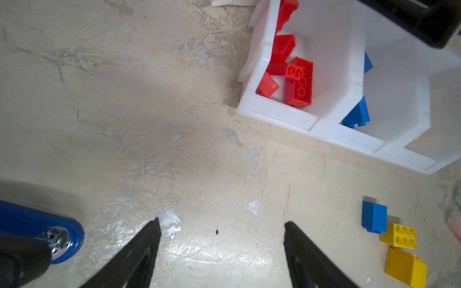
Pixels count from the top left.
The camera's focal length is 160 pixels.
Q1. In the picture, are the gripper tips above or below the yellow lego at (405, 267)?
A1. above

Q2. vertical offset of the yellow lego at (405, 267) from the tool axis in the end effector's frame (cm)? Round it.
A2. down: 19 cm

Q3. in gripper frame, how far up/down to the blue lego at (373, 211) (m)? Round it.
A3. down: 0.12 m

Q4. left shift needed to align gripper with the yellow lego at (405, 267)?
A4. no

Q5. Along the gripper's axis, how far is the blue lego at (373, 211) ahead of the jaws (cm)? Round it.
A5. 11 cm

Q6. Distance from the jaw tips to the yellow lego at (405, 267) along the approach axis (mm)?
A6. 74 mm

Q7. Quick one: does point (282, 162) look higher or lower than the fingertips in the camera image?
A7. higher

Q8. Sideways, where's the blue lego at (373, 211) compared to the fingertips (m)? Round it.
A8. right: 0.24 m

